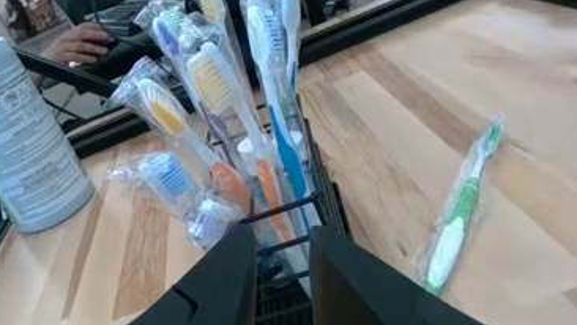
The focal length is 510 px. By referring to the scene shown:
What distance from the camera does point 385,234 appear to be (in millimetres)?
381

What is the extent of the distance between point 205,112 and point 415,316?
0.17m

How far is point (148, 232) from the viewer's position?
495 millimetres

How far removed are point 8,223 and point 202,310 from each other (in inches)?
26.46

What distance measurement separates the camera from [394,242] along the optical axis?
0.37 m

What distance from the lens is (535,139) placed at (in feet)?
1.38

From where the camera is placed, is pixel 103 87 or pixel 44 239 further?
pixel 103 87

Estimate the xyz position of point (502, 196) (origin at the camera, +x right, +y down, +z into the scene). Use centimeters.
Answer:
(14.8, 2.4, 37.6)

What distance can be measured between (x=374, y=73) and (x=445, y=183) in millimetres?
266

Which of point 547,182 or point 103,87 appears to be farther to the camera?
point 103,87

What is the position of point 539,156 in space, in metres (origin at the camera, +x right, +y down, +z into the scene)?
(0.185, -0.004, 0.401)

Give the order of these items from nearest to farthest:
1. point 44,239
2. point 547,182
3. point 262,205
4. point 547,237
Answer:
point 262,205, point 547,237, point 547,182, point 44,239

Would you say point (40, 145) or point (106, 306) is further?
point (40, 145)

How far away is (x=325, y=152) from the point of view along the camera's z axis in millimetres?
514

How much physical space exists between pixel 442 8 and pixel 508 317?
1.850ft

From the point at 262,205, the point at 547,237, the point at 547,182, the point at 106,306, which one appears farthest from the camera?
the point at 106,306

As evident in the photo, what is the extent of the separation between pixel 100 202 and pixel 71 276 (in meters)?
0.14

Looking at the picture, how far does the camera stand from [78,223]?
1.856 feet

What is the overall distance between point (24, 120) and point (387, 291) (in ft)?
1.84

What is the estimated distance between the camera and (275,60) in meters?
0.27

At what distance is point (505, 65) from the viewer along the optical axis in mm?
542

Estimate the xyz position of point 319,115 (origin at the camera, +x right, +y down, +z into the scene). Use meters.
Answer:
(0.033, -0.053, 0.593)

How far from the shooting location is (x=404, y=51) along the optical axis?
26.42 inches
